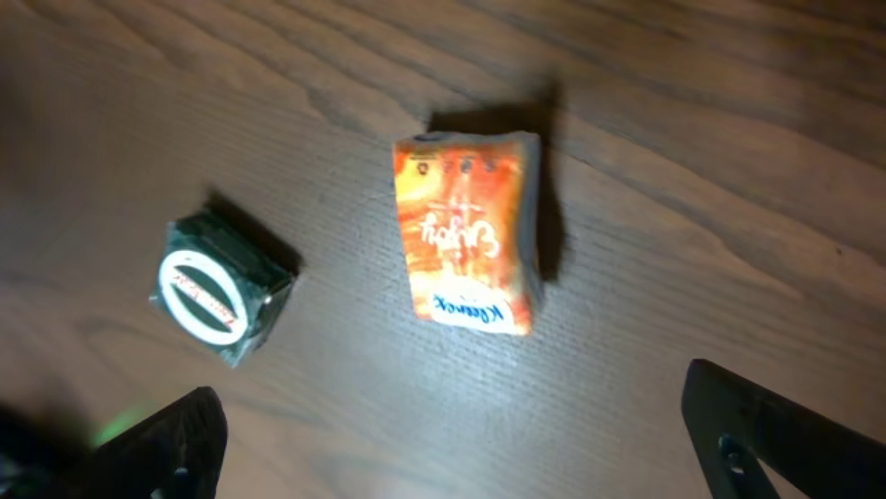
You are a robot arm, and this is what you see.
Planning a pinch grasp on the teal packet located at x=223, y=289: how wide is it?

2.7 inches

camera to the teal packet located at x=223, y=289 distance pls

8.9 inches

